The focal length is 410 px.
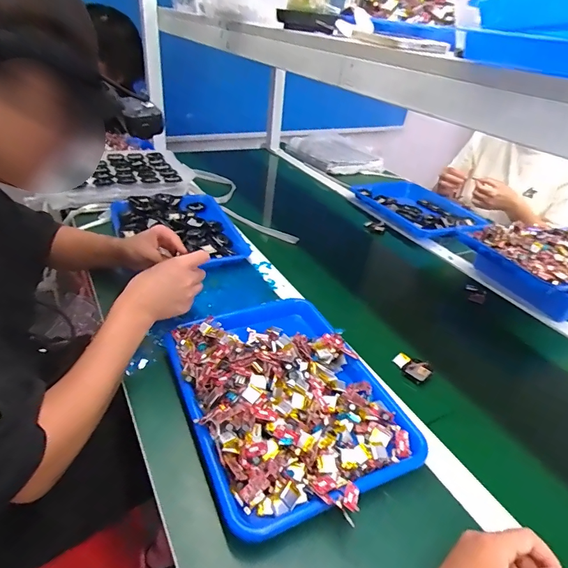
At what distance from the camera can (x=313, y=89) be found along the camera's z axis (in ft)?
5.955

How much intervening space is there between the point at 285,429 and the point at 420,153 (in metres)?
2.001

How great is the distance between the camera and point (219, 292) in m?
0.740

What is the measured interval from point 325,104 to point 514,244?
1391mm

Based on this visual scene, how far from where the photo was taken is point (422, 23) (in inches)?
21.43

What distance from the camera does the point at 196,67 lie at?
1324 millimetres

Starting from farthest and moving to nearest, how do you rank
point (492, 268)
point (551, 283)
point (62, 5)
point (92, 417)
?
point (492, 268), point (551, 283), point (92, 417), point (62, 5)

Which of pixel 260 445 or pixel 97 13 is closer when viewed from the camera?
pixel 260 445

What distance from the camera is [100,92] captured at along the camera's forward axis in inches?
19.50

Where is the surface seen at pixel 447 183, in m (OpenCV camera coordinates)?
(0.453, -0.279, 1.125)

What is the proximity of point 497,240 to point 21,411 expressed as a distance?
84.2 centimetres

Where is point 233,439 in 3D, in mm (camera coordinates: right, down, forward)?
(-56, 171, 445)

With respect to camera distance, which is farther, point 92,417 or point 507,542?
point 92,417

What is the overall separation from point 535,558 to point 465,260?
67.8cm

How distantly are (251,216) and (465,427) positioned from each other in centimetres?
119.7

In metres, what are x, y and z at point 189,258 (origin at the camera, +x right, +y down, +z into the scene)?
(-0.134, -0.036, 0.572)

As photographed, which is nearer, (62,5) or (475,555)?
(475,555)

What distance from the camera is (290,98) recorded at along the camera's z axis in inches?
70.20

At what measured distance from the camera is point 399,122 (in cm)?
220.7

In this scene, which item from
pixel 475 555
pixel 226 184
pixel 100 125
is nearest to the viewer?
pixel 475 555

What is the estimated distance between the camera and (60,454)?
0.447m

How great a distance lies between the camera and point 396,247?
97.0 cm

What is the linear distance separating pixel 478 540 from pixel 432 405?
211 mm
